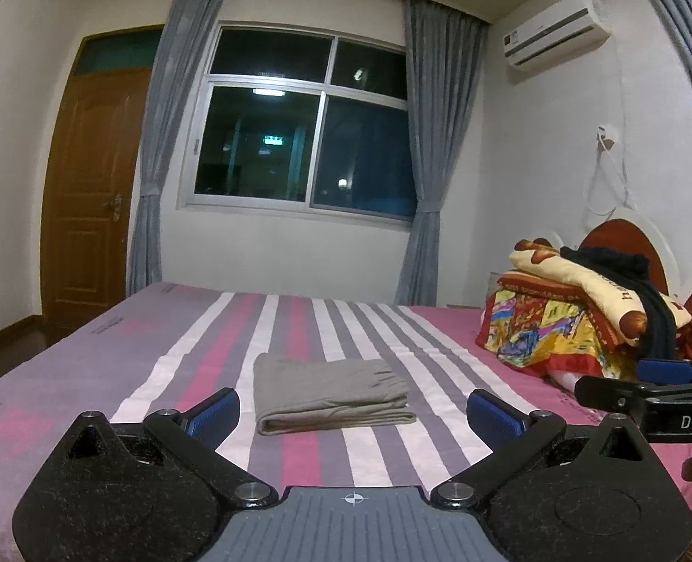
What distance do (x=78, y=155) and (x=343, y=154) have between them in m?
1.961

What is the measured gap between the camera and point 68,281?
192.2 centimetres

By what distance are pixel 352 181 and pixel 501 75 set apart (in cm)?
142.6

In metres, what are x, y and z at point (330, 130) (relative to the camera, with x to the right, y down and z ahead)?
(-0.110, -1.060, 2.288)

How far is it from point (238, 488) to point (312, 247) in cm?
227.7

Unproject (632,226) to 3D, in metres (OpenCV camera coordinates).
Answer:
(1.160, -0.255, 1.047)

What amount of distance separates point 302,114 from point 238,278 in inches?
47.93

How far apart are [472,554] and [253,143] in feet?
8.081

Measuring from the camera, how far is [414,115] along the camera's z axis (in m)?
2.242

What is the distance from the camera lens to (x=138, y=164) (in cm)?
194.7

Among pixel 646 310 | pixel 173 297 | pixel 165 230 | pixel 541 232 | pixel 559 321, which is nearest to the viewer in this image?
pixel 646 310

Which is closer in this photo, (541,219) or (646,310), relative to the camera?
(646,310)

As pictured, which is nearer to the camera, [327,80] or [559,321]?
[559,321]

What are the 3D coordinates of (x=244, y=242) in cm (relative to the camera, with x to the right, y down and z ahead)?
(-66.3, -25.9, 221.5)

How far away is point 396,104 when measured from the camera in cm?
233.2

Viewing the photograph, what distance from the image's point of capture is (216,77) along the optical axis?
6.696ft

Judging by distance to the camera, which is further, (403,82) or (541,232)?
(403,82)

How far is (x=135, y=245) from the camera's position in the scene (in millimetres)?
1909

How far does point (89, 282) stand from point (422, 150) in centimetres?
251.8

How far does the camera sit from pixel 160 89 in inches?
69.22

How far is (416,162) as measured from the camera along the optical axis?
2285 mm

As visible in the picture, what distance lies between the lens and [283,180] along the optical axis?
2277mm

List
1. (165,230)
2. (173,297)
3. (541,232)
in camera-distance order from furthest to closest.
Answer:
(165,230)
(541,232)
(173,297)
